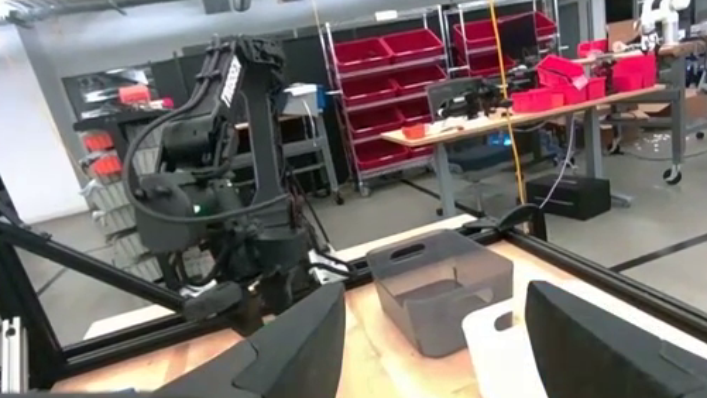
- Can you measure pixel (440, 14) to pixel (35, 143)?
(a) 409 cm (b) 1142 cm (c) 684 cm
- a
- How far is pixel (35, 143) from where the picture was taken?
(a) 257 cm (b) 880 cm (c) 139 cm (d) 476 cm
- d
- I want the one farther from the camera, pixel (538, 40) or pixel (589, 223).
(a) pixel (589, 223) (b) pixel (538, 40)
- b
